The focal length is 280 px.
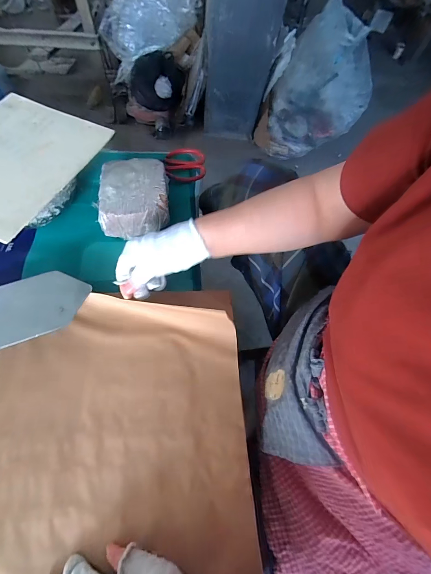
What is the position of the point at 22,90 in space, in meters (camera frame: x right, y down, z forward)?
(-1.210, -1.229, 1.727)

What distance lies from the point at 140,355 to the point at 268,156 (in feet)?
4.782

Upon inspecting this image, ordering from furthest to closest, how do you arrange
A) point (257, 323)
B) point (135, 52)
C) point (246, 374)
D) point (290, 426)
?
1. point (135, 52)
2. point (257, 323)
3. point (246, 374)
4. point (290, 426)

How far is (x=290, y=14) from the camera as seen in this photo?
1961mm

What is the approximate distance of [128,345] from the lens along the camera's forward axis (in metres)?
0.414

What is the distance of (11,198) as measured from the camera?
1.450 ft

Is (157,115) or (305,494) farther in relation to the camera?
(157,115)

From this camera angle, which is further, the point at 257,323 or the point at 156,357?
the point at 257,323

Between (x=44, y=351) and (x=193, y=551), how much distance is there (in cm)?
30.1

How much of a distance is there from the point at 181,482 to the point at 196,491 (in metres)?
0.020

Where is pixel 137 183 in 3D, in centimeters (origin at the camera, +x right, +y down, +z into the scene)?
(-13.9, -18.4, 49.9)

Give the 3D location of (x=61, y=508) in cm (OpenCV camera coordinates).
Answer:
(-17.5, 25.2, 32.9)

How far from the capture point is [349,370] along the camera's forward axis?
0.248 m

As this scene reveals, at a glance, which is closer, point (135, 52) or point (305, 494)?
point (305, 494)

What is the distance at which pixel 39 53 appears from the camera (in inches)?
57.71

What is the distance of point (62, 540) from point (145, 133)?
1.778 meters

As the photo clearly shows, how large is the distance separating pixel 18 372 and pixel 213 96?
1435 mm

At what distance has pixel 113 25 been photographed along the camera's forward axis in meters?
1.495

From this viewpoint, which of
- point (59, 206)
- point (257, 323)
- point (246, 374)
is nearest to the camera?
point (59, 206)

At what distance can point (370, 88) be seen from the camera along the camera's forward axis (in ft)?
4.227

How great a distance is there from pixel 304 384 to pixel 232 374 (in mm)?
101

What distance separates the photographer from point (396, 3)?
6.216 ft

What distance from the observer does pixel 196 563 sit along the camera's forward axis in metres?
0.314
